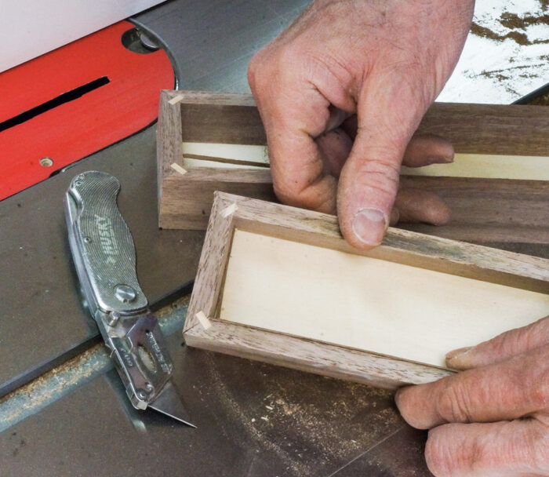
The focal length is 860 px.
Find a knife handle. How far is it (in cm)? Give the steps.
Pixel: (103, 245)
Opposite edges: (84, 172), (121, 314)
Span in the image = sqrt((121 - 84)**2 + (314 - 172)**2) = 147 px
Physical span ~ 8.6 cm
Distance = focal length * physical span / span in the image = 860 * 8.6 / 147 = 50.3 cm
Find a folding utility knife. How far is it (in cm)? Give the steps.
Pixel: (118, 293)
Opposite edges: (78, 176), (184, 423)
Span in the image = sqrt((184 - 78)**2 + (423 - 176)**2) = 269 px
Physical span ~ 15.3 cm
Distance = focal length * physical span / span in the image = 860 * 15.3 / 269 = 48.9 cm
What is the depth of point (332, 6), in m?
0.534
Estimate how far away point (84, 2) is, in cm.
61.5
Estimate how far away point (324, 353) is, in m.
0.452
